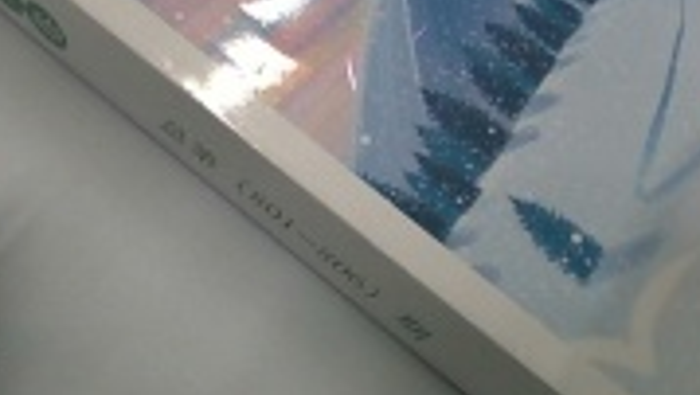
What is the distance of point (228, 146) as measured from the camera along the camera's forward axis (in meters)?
0.097

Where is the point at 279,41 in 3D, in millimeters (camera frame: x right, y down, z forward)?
(-8, -19, 101)

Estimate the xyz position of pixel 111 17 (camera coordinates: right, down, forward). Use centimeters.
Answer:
(-2.7, -2.0, 9.6)

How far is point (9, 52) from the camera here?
107mm

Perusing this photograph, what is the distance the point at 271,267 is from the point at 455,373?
2.5 centimetres

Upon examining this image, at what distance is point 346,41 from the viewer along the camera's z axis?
0.338 feet

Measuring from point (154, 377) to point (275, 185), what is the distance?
0.026 m

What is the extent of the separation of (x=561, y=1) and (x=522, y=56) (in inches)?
0.45

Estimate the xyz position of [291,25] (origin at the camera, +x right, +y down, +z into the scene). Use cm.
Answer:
(-0.7, -2.1, 10.2)

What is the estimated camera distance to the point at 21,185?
0.101m

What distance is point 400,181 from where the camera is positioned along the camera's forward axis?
9.7cm

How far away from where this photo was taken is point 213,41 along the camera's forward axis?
9.9 centimetres

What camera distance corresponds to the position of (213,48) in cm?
9.8

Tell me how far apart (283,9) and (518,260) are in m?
0.041

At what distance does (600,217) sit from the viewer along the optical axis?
0.333ft

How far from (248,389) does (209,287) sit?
0.013m

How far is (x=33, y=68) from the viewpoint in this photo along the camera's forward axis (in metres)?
0.107
